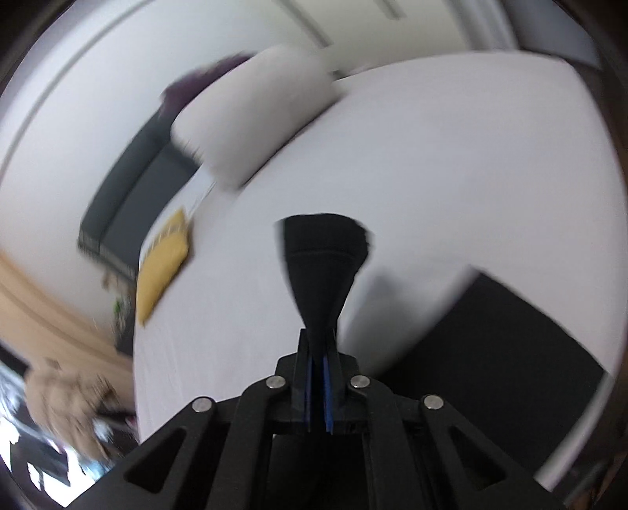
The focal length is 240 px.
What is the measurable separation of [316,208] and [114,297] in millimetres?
2026

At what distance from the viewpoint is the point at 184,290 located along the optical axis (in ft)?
2.068

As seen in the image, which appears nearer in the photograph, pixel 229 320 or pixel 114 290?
pixel 229 320

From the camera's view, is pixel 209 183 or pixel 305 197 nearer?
pixel 305 197

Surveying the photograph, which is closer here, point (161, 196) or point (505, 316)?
point (505, 316)

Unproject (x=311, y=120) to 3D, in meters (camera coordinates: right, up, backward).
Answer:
(-0.011, 0.559, -0.759)

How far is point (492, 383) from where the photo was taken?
0.475ft

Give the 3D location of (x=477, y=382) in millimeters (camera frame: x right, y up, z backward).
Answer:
(138, -92, -155)

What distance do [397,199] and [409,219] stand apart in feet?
0.159

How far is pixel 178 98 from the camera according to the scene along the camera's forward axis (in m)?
0.692

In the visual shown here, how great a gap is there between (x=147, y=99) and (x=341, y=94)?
59.88 inches

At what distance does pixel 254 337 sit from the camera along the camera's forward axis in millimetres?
366

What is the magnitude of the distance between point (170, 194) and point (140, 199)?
9.20 inches

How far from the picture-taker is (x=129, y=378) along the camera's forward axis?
4.131 ft

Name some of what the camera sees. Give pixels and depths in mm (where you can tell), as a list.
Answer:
- pant leg [324,259]
- yellow cushion [163,263]: 768 mm
- white pillow [251,114]: 657 mm
- dark headboard [130,188]: 1267 mm

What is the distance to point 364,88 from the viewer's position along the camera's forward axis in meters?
0.683

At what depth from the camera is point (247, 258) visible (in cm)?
50.0

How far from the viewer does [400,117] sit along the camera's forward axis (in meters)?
0.440
